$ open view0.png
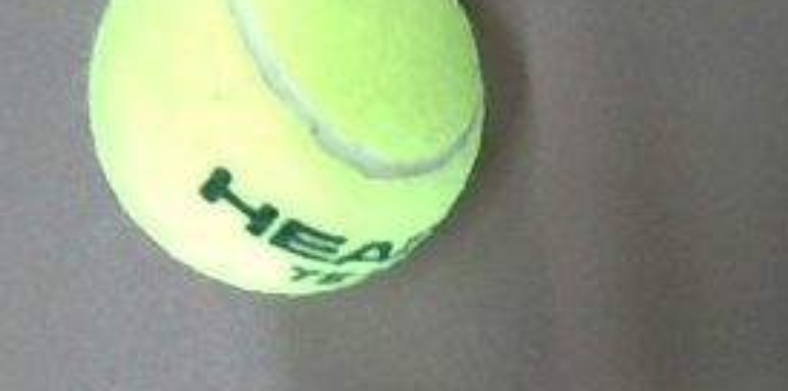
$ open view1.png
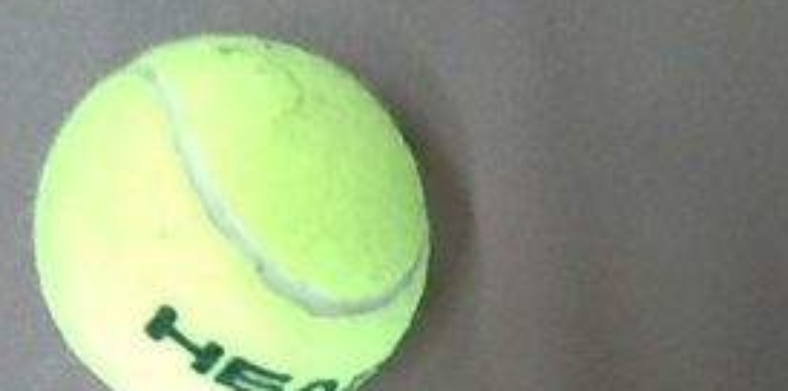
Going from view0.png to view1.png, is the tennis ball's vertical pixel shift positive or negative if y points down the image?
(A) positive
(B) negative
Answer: (A)
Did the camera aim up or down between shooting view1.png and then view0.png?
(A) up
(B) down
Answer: (B)
